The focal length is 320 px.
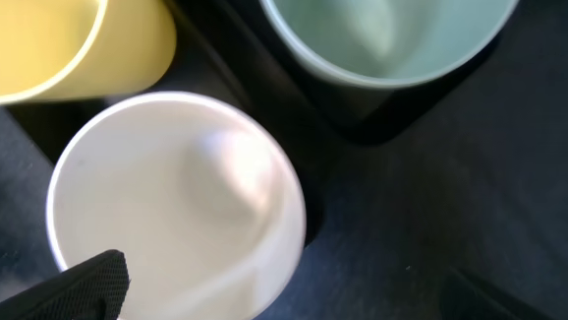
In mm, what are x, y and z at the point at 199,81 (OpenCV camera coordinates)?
(-44, -41, 169)

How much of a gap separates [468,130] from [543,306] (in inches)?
4.39

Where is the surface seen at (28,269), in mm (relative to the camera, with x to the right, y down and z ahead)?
(-145, 62, 179)

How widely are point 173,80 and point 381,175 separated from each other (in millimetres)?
121

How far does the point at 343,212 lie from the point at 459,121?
7.8 centimetres

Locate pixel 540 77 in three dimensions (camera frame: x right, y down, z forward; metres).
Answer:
(0.133, -0.043, 0.166)

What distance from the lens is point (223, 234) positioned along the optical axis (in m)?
0.151

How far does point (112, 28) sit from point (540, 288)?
0.788 ft

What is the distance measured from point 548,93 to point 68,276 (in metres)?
0.219

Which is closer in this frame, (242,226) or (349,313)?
(242,226)

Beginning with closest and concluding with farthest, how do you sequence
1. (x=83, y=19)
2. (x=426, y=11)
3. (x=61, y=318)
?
(x=61, y=318) → (x=426, y=11) → (x=83, y=19)

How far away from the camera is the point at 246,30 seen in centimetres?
16.6

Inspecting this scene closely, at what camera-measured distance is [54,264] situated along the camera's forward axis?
17.9 cm

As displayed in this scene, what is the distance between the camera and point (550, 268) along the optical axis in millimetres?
179

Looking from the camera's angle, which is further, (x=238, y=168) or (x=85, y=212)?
(x=238, y=168)

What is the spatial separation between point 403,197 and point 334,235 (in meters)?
0.043

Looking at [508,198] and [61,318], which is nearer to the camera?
[61,318]

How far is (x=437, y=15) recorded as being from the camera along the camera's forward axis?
12.9 centimetres

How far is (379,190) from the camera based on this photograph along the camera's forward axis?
6.86 inches

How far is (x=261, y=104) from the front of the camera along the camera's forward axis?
0.169m

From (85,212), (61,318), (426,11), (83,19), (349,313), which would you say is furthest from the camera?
(349,313)

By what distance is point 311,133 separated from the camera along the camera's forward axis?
0.171 meters

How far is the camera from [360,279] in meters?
0.181
